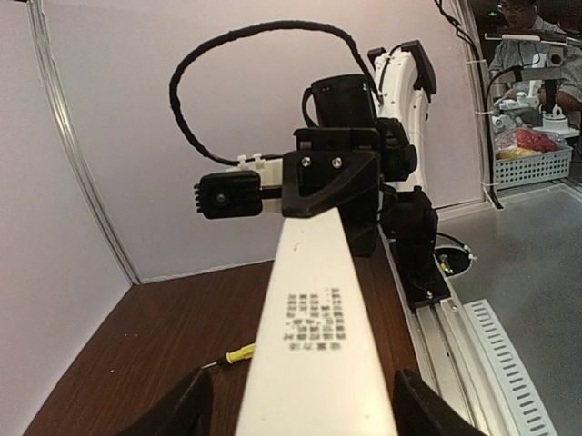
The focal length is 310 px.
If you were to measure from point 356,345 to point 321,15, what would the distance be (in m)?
0.649

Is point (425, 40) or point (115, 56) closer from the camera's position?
point (425, 40)

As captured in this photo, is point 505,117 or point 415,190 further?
point 505,117

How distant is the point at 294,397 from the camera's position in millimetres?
53

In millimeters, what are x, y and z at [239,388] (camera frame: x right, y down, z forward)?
(-84, 230, 390)

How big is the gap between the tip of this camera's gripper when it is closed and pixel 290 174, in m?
0.124

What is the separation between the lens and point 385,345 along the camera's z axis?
392 mm

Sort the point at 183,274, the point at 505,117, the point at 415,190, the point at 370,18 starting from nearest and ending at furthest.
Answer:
the point at 415,190 < the point at 370,18 < the point at 183,274 < the point at 505,117

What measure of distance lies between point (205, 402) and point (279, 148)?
2.014ft

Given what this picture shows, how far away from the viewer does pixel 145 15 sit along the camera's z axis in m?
0.545

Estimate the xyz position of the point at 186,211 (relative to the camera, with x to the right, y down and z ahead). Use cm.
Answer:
(-28.4, -3.9, 74.3)

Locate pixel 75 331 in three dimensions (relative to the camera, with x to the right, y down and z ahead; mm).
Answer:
(-549, 259, 586)

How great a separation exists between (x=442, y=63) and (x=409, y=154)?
388mm

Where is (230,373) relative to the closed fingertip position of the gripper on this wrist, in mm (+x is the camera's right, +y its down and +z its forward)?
(-104, 170, 327)

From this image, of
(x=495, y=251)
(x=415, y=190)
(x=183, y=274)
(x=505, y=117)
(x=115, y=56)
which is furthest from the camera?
(x=505, y=117)

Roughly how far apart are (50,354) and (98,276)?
0.271 metres

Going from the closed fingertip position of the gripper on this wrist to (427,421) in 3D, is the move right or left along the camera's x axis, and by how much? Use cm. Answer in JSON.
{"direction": "right", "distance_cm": 3.1}

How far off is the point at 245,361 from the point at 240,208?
299mm

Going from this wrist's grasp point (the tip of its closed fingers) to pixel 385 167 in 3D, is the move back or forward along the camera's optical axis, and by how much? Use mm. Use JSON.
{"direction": "forward", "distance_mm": 228}

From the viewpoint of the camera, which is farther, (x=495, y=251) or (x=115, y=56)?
(x=115, y=56)

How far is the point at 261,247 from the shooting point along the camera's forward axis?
0.762 metres

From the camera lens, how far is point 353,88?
256mm

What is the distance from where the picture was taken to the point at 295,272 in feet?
0.328

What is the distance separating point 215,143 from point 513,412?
2.352 feet

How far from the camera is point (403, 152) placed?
1.020ft

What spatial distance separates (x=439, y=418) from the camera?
0.196ft

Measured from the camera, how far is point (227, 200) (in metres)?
0.236
